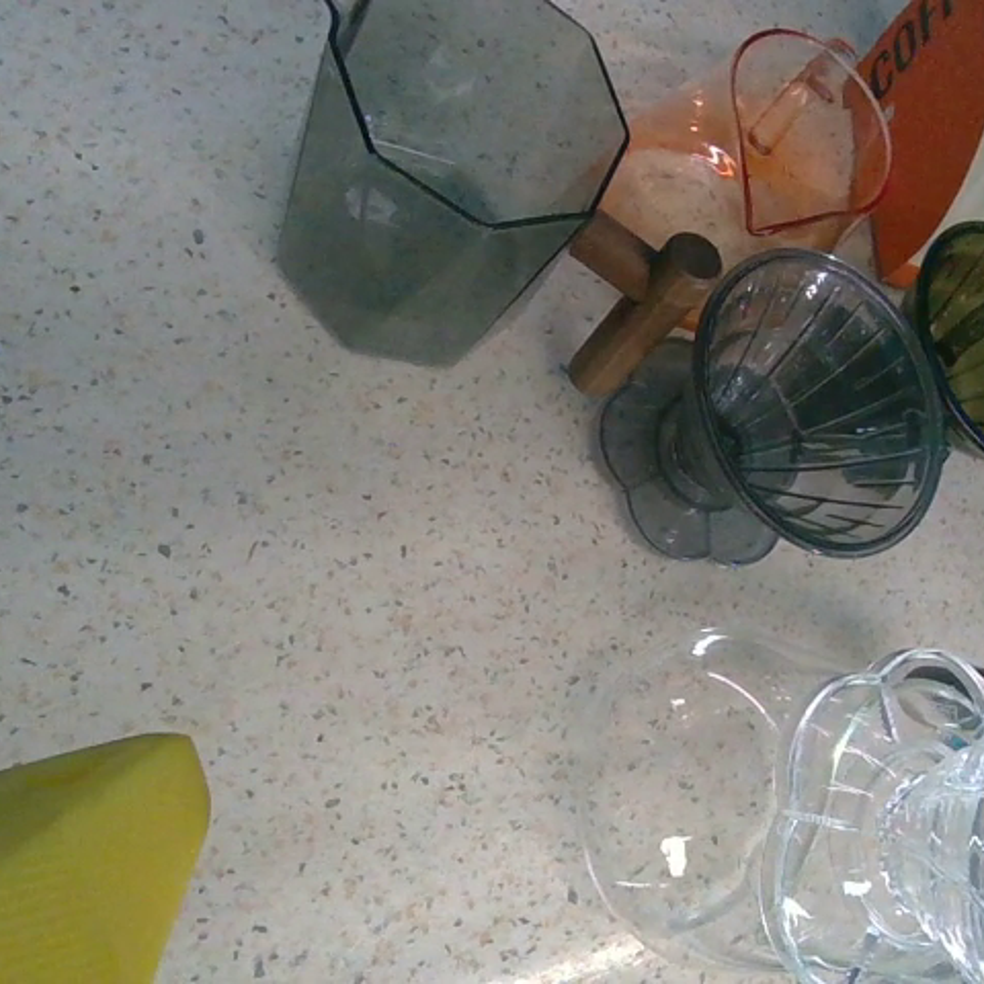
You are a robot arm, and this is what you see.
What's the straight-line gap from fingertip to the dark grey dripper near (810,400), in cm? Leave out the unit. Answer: 24.5
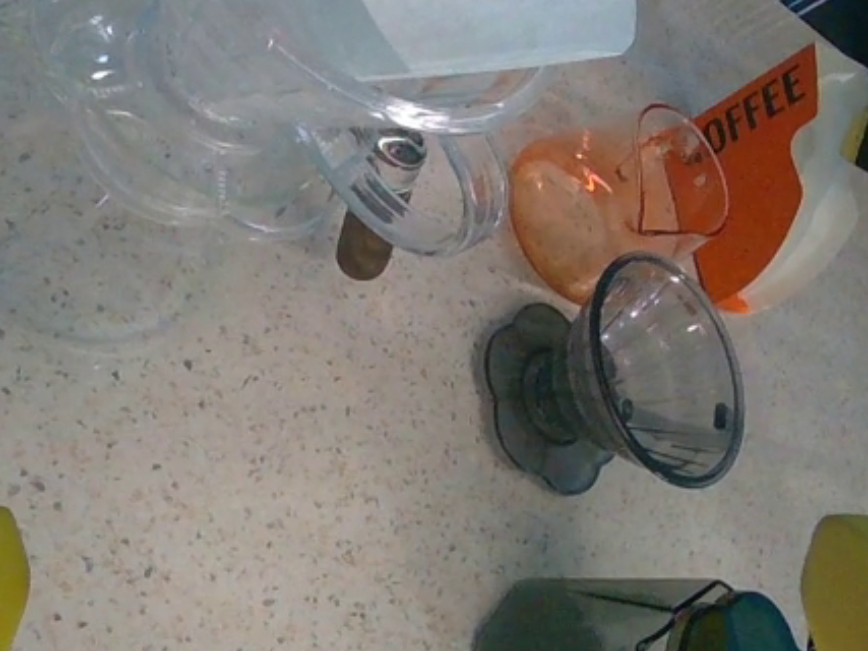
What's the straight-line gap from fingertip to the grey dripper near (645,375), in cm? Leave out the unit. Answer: 32.8
